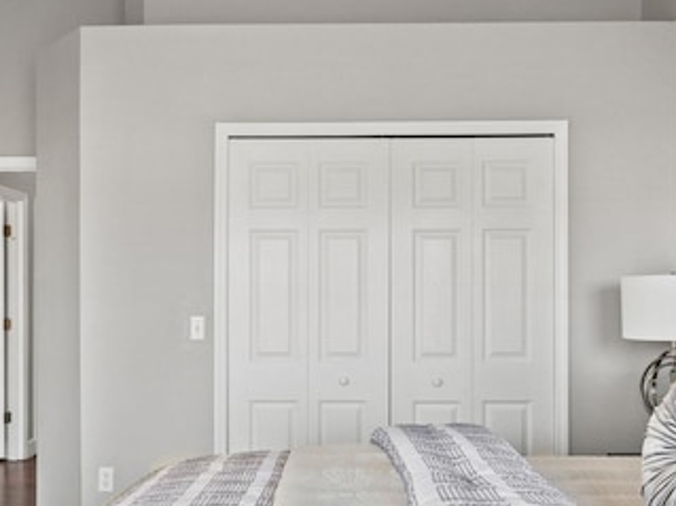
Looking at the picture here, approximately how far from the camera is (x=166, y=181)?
3.62m

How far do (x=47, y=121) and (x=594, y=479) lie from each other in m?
2.98

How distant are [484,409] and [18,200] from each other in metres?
3.98

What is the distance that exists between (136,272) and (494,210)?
1.63 meters

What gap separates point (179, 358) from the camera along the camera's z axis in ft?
11.8

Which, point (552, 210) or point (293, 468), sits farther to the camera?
point (552, 210)

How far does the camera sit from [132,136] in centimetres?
364

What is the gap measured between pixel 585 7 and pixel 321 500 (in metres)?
3.18

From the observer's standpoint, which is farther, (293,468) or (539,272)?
(539,272)

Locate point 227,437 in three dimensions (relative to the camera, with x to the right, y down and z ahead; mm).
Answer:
(-499, 834, 3573)

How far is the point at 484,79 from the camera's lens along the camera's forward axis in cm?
365

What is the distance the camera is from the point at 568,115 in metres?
3.65

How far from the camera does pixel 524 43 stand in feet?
12.0

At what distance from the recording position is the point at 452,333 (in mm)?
3596

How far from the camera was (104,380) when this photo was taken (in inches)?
141

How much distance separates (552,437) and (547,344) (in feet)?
1.37

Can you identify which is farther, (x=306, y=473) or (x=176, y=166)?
(x=176, y=166)

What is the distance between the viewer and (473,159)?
3.61m

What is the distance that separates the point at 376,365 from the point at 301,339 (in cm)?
35

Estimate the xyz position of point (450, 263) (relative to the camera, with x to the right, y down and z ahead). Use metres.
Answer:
(0.50, 0.05, 3.61)

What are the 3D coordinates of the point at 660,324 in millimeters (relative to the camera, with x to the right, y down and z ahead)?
(1196, 271, 2997)
